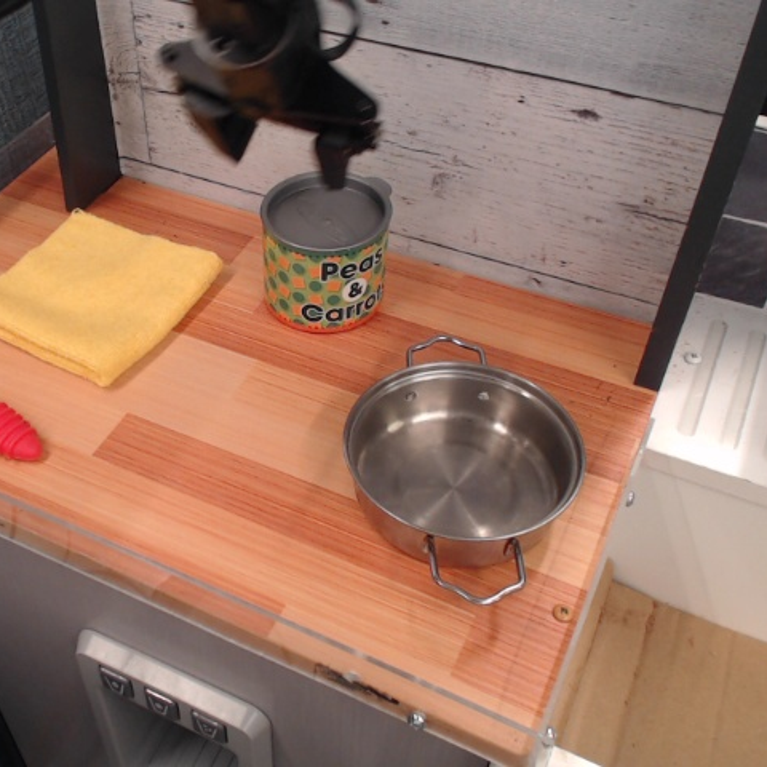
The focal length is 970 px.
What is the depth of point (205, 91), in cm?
44.2
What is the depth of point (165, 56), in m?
0.434
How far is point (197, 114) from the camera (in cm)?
44.8
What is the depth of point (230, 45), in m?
0.377
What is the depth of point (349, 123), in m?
0.412
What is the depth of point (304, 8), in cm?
39.4
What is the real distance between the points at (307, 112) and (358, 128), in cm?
2.5
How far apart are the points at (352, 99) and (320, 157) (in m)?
0.034
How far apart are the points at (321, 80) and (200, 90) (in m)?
0.060
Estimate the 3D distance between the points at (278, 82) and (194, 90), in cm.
6.2
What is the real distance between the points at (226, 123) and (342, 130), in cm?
6.9
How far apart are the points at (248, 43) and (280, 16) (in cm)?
1.9
